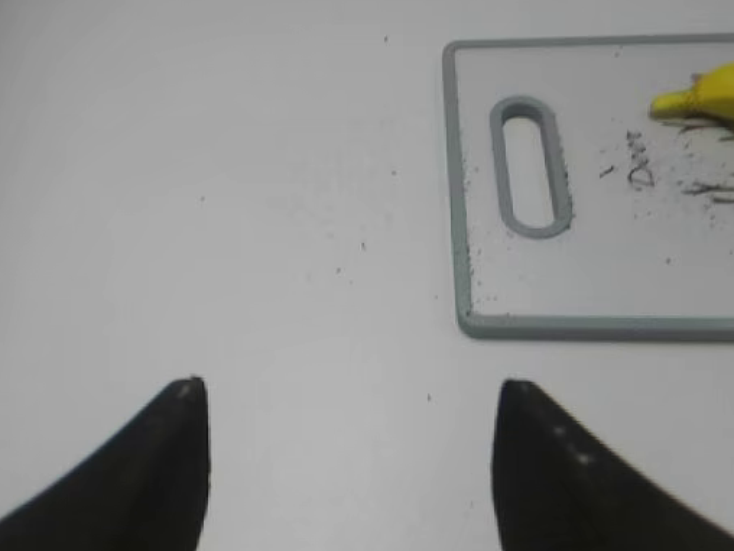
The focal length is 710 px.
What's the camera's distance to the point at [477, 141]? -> It's about 44.3cm away.
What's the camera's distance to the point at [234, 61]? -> It's about 50.0cm away.
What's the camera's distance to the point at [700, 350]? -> It's about 36.7cm away.
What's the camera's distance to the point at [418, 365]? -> It's about 36.8cm away.
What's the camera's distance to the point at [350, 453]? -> It's about 34.3cm away.
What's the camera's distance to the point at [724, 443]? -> It's about 34.1cm away.
